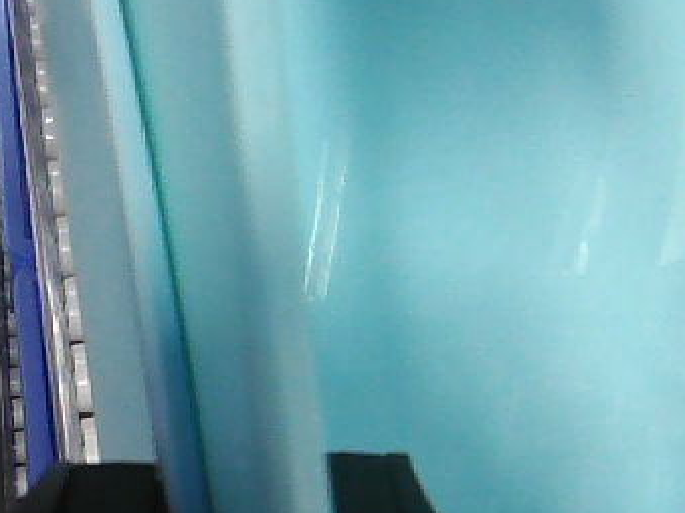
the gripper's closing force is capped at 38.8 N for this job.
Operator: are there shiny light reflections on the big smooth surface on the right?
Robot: yes, there are a few bright streaks of reflected light on it.
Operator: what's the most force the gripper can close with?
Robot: 38.8 N
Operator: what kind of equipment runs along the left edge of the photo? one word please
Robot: conveyor
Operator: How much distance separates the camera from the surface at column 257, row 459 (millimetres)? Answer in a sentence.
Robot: The scene depth at the surface at column 257, row 459 is 87mm.
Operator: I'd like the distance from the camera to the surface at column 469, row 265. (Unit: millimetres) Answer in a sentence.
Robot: The camera is separated from the surface at column 469, row 265 by 228mm.
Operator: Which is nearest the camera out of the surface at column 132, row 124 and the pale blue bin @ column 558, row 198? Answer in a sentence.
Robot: Looking at the surface at column 132, row 124 and the pale blue bin @ column 558, row 198, what sits nearer the lens is the surface at column 132, row 124.
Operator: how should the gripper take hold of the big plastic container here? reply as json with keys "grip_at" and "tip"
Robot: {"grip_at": "rim", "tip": "close the fingers on either side of the edge and lift slowly so it doesn't tip"}
